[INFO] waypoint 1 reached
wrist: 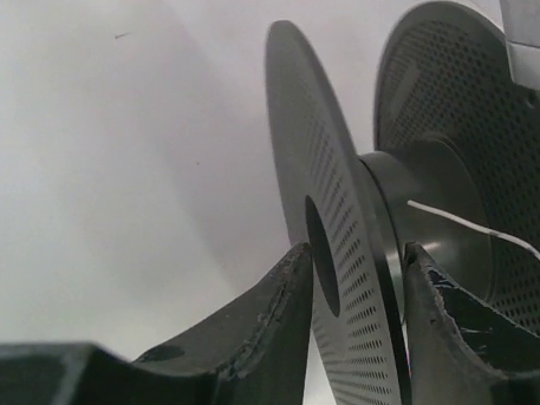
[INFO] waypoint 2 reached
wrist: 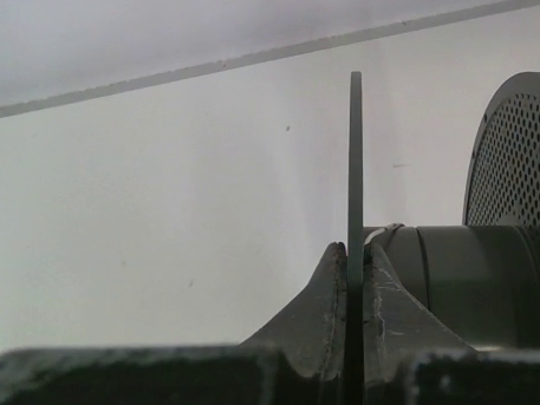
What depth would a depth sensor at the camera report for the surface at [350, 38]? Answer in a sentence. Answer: Measured from the camera, the surface at [350, 38] is 58.5 centimeters away.
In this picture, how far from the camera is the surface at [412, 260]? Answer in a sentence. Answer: The distance between the camera and the surface at [412, 260] comes out to 16.6 centimeters.
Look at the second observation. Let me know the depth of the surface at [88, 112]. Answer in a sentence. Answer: The camera sees the surface at [88, 112] at a depth of 61.3 centimeters.
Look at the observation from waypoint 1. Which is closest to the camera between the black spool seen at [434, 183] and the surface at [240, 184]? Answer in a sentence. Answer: Comparing the black spool seen at [434, 183] with the surface at [240, 184], the nearer to the camera is the black spool seen at [434, 183].
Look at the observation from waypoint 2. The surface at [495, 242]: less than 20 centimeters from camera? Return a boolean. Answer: True
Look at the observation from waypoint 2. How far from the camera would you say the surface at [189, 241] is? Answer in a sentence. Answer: The distance from the camera to the surface at [189, 241] is 50.1 centimeters.
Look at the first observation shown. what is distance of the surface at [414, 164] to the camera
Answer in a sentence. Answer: The z-distance from the camera to the surface at [414, 164] is 18.8 centimeters.
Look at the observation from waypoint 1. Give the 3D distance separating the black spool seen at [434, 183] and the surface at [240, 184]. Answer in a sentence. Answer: The straight-line distance between the black spool seen at [434, 183] and the surface at [240, 184] is 17.8 centimeters.
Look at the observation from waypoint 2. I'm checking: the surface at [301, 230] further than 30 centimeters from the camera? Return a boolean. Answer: True
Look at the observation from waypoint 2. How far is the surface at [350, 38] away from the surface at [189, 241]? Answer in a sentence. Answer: The 3D distance between the surface at [350, 38] and the surface at [189, 241] comes to 29.6 centimeters.
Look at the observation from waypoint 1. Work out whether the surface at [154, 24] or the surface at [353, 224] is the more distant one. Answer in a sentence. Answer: Comparing the surface at [154, 24] with the surface at [353, 224], the object at greater depth is the surface at [154, 24].
